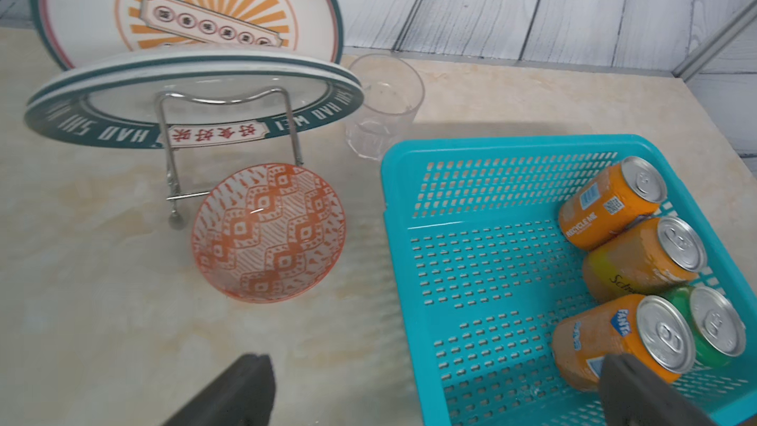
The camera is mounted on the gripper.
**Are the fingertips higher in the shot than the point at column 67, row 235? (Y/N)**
N.

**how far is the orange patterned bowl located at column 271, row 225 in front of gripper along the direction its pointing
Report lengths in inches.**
Roughly 8.3 inches.

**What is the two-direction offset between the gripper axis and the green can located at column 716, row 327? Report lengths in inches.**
It's 9.7 inches right and 6.5 inches down.

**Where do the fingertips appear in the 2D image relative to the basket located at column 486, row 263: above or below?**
In the 2D image, the fingertips are below the basket located at column 486, row 263.

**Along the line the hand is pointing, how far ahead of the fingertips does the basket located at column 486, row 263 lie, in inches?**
About 9.6 inches, forward only.

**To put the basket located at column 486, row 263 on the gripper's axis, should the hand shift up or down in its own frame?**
Move down.

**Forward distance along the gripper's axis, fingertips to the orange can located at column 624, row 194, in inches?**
9.8 inches in the pointing direction.

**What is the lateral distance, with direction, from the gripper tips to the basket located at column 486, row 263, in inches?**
That's 2.6 inches right.

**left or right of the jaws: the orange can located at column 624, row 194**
I'd say right.

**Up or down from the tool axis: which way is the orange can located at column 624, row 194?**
It's down in the gripper's frame.

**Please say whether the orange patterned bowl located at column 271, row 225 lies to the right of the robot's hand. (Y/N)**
N

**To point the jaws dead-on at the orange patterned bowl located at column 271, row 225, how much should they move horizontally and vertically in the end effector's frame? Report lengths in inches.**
It's 5.7 inches left and 4.5 inches down.

